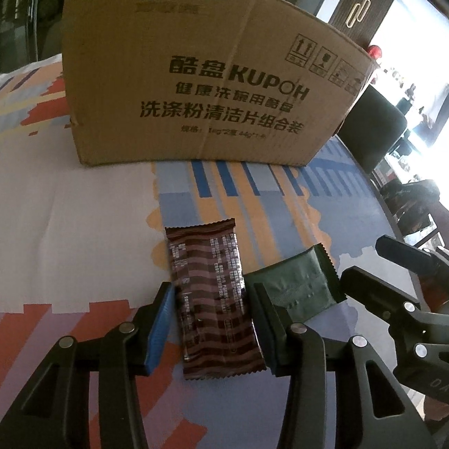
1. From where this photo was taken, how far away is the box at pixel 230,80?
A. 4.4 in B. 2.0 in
A.
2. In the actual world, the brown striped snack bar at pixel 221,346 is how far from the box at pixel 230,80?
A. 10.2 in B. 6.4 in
B.
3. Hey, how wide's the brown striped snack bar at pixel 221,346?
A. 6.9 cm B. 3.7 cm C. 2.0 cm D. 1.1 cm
B.
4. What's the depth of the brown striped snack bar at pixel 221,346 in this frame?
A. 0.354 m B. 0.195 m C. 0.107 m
C.
